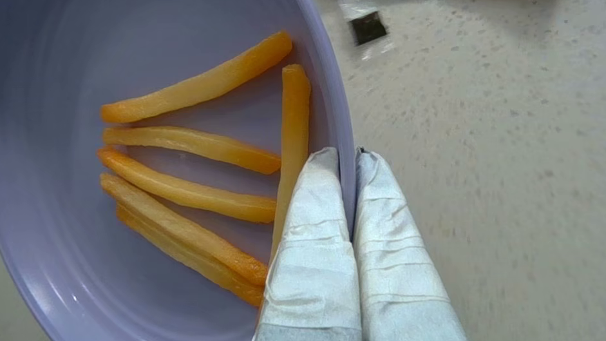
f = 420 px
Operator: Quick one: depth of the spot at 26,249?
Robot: 200 mm.
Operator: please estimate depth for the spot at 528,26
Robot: 247 mm.
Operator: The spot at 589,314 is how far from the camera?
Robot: 242 mm.
